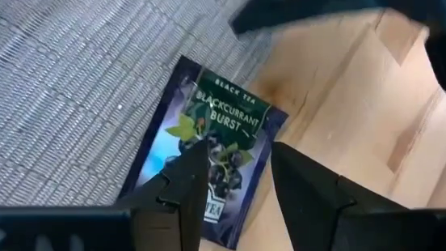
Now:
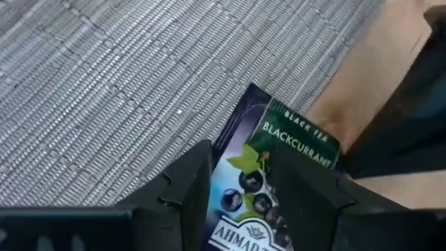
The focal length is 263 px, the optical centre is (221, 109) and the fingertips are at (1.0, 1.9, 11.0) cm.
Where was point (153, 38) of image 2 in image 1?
[87, 41]
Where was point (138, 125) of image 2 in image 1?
[81, 123]
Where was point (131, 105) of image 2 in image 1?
[72, 105]
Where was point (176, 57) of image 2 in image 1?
[112, 57]
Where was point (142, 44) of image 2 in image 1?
[76, 48]
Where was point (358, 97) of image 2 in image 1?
[292, 74]
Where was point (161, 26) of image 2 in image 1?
[94, 29]
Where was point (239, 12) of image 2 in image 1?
[169, 9]
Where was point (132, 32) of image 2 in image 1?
[64, 37]
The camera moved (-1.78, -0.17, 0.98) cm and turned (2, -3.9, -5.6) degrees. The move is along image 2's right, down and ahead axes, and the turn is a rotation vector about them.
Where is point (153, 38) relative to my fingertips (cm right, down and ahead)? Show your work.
Same point in image 1: (87, 41)
Lens distortion: small
Corrected for the turn = (87, 41) rotated by (-2, 3.9, 5.6) degrees = (116, 41)
Disparity in x = 116 - 153 = -37 px
Pixels from centre = 116 - 221 = -105 px
Depth = (focal length * move right - pixels from centre * move ahead) / disparity = (263 * (-1.78) - (-105) * 0.98) / (-37) = (-468.14 - (-102.9)) / (-37) = -365.24 / (-37) = 9.9 cm
Right of the camera = (x - centre x) * depth / focal length = (153 - 221) * 9.9 / 263 = -2.6 cm
Down from the camera = (y - centre y) * depth / focal length = (38 - 109) * 9.9 / 263 = -2.7 cm
Offset = (right, down, depth) - fingertips = (-2.6, -2.7, 9.9) - (1.0, 1.9, 11.0) = (-3.6, -4.6, -1.1) cm
Would closing now pinch that exact spot? no
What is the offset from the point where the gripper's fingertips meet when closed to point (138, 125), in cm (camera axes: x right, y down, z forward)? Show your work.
Same point in image 1: (81, 123)
Lens distortion: small
Corrected for the turn = (81, 123) rotated by (-2, 3.9, 5.6) degrees = (102, 119)
Disparity in x = 102 - 138 = -36 px
Pixels from centre = 102 - 221 = -119 px
Depth = (focal length * move right - pixels from centre * move ahead) / disparity = (263 * (-1.78) - (-119) * 0.98) / (-36) = (-468.14 - (-116.62)) / (-36) = -351.52 / (-36) = 9.8 cm
Right of the camera = (x - centre x) * depth / focal length = (138 - 221) * 9.8 / 263 = -3.1 cm
Down from the camera = (y - centre y) * depth / focal length = (125 - 109) * 9.8 / 263 = 0.6 cm
Offset = (right, down, depth) - fingertips = (-3.1, 0.6, 9.8) - (1.0, 1.9, 11.0) = (-4.1, -1.3, -1.2) cm
Would closing now pinch that exact spot? maybe
